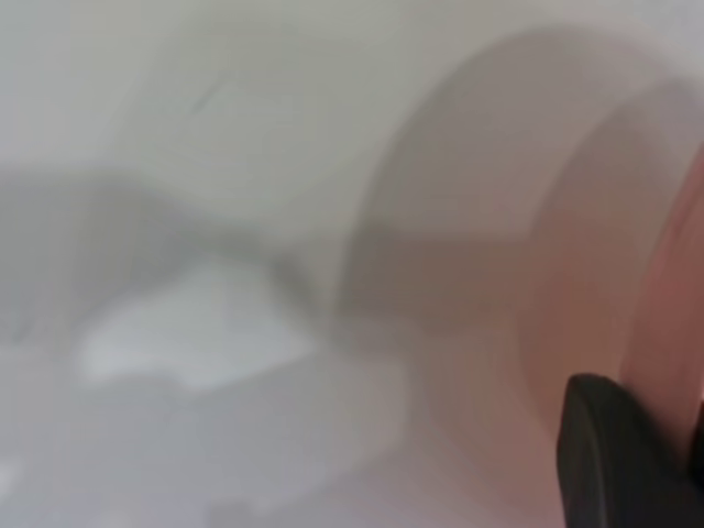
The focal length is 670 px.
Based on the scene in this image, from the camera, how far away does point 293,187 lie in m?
0.16

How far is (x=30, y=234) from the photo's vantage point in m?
0.13

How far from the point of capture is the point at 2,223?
0.13 m

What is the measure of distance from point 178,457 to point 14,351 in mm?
40

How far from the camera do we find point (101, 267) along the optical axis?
14.0 centimetres

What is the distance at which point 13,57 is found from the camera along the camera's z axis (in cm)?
12.9

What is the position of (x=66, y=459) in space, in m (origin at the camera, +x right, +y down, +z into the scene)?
(-0.059, 0.038, 0.137)

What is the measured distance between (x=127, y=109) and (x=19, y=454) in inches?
2.85

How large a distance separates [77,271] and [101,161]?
0.02m

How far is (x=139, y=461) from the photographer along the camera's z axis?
14.3cm

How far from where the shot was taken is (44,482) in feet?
0.44

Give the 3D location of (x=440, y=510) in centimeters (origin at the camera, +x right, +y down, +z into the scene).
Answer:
(2.1, 6.2, 17.6)

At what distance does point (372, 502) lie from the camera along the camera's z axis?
0.17 meters

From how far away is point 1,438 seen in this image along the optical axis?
129 millimetres

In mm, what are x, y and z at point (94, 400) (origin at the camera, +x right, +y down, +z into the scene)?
(-54, 27, 140)

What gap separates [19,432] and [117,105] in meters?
0.07
